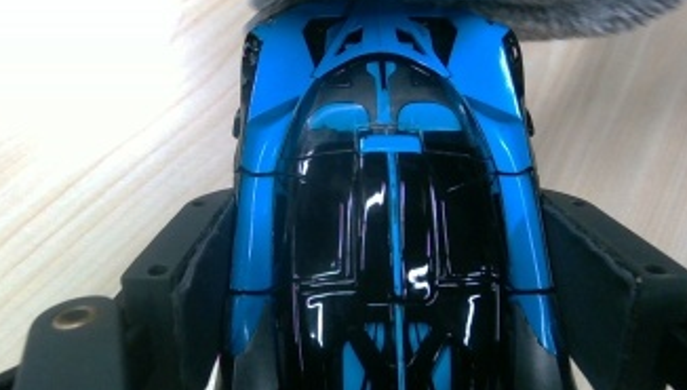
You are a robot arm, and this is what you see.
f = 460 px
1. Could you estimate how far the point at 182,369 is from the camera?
6.7 cm
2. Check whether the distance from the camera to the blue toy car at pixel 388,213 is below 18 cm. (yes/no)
Yes
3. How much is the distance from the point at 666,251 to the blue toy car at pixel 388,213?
16.9 cm
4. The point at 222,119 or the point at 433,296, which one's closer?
The point at 433,296
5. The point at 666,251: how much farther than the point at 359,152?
10.6 cm
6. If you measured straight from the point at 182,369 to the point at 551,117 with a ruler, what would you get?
21.1 cm
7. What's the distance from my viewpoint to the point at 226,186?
20.3 cm
